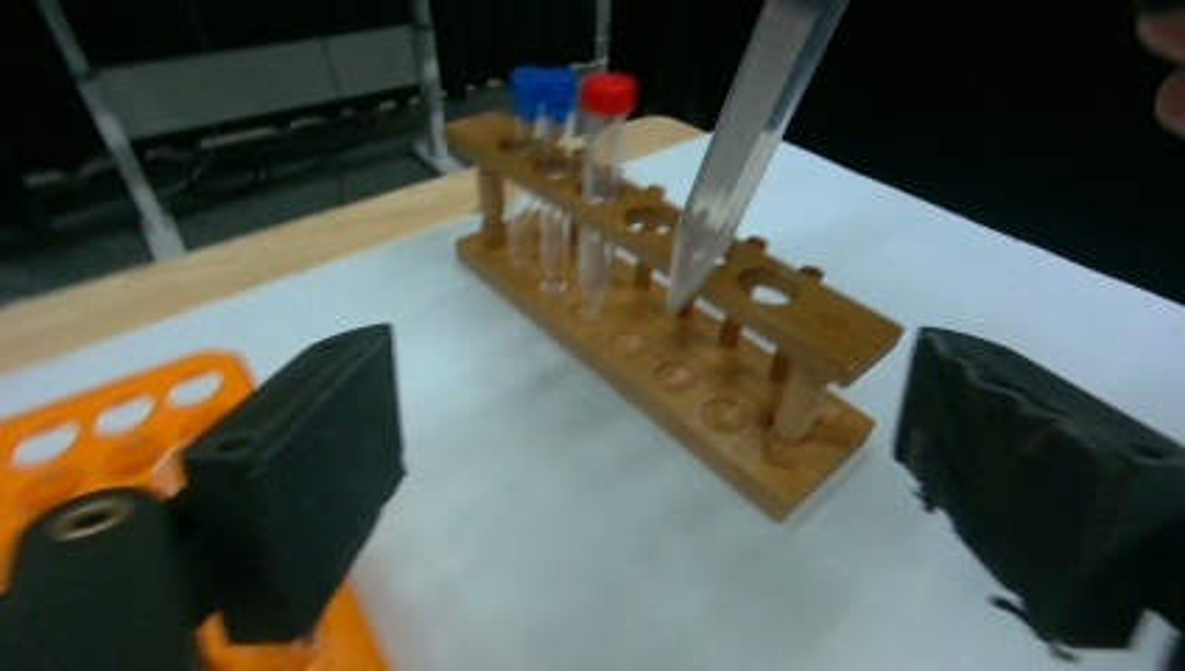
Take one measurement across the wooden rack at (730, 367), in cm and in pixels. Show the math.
Physical span ≈ 25.3 cm
Edges: (467, 117), (861, 444)
Span in the image = √((861 - 467)² + (444 - 117)²) = 512 px
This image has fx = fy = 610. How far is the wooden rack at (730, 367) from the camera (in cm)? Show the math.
Distance from the camera = focal length × physical span / span in the image = 610 × 25.3 / 512 = 30.1 cm
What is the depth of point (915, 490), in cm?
25.7
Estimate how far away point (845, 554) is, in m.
0.233
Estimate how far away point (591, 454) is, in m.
0.266
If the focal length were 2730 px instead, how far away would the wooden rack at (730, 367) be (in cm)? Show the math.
Distance from the camera = focal length × physical span / span in the image = 2730 × 25.3 / 512 = 134.9 cm
